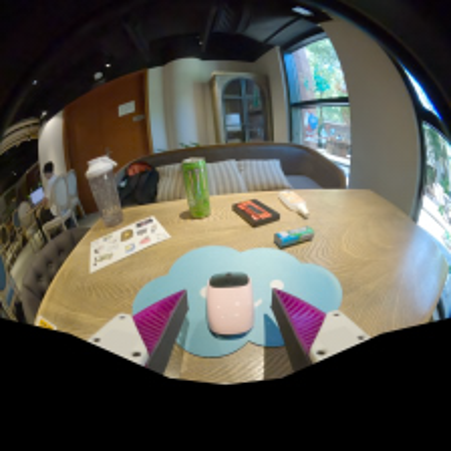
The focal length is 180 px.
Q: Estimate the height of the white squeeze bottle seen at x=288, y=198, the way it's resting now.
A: It's 21 millimeters tall.
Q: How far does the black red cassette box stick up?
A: Its top is 17 millimeters up.
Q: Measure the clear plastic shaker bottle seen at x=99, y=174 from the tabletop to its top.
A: It's 200 millimeters tall.
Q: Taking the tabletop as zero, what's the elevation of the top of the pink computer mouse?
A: It reaches 43 millimeters.
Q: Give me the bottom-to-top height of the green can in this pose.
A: It's 149 millimeters tall.
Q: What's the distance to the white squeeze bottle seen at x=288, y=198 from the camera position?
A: 503 millimeters, roughly.
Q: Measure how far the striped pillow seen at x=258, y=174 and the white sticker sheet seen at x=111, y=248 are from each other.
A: Roughly 1095 millimeters in a straight line.
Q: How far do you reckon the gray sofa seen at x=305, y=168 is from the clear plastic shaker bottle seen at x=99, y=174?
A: approx 1479 millimeters
